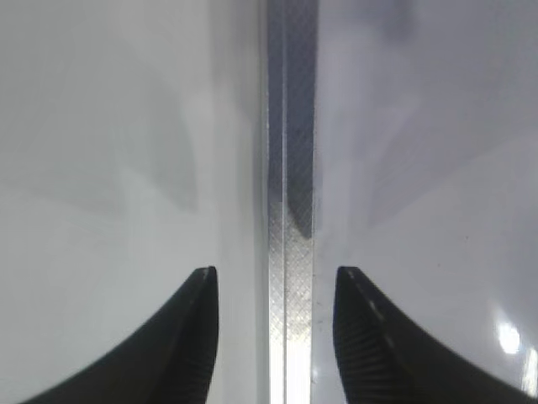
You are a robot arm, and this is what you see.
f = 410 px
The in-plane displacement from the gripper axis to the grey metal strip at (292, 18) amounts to 0.5 centimeters right and 7.6 centimeters up.
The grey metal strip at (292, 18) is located 8.6 centimeters from the end effector's fingertips.
